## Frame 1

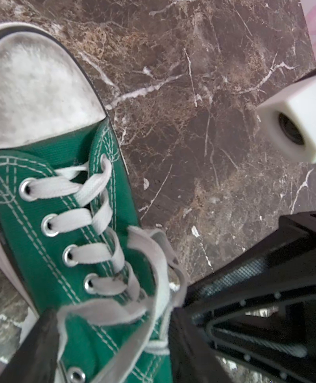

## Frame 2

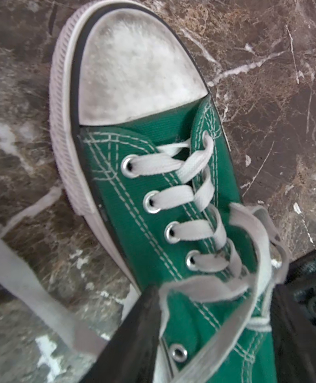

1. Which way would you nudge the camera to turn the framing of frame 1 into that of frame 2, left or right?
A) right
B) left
B
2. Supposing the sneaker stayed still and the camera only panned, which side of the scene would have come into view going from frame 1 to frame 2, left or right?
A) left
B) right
A
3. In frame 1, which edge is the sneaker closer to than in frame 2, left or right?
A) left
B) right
A
